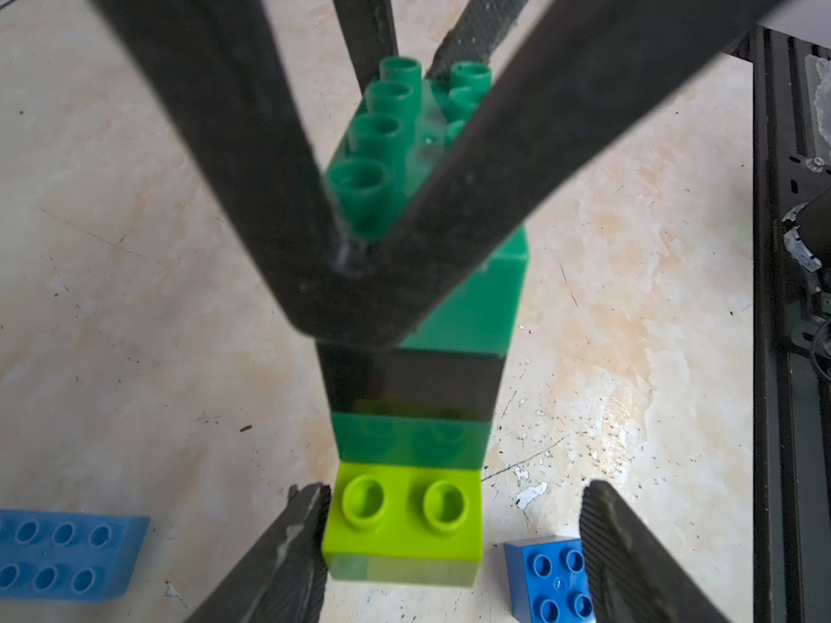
[request] What's the sideways correction so the jaws line up with the lime green brick at x=398, y=533? (Unit: cm)
[reply] Roughly 1.0 cm left for the lime green brick at x=398, y=533.
[request] How far is the lime green brick at x=398, y=533 from where the picture was taken? (Unit: cm)
[reply] Roughly 8.2 cm.
